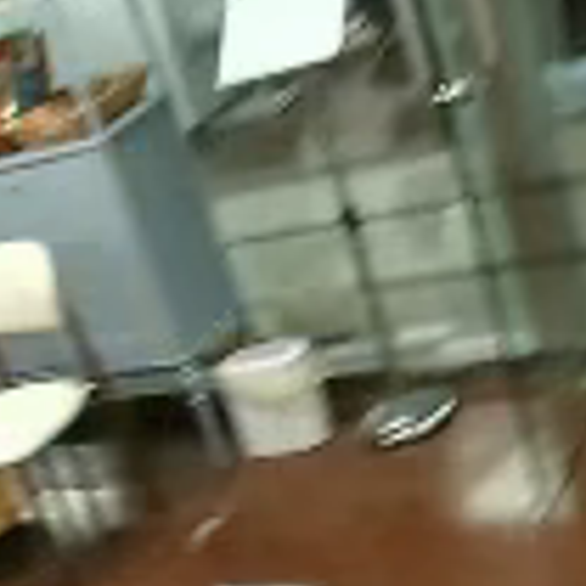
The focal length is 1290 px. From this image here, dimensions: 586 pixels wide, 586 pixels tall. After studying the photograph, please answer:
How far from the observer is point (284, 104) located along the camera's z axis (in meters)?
4.015

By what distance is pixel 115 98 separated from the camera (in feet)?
13.238

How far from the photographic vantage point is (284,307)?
431.3cm

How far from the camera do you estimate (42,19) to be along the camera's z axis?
4.110 meters

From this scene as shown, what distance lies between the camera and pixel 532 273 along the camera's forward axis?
3.952m

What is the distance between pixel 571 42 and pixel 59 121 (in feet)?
5.116

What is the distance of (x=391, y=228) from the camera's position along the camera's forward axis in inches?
159.97

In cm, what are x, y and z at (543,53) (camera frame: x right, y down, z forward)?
(69.3, -66.0, 367.8)

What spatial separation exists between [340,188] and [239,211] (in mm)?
372

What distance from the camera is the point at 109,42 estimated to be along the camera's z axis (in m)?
4.087

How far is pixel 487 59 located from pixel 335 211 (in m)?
0.694

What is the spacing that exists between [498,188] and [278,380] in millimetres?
893

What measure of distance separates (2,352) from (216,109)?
1083mm

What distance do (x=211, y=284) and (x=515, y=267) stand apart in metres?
1.016

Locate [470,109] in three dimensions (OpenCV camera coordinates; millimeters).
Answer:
(511, -526, 3811)

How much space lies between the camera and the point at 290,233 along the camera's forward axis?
13.762 feet

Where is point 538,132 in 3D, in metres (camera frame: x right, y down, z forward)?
(0.699, -0.456, 3.774)

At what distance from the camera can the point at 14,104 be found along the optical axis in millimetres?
4237
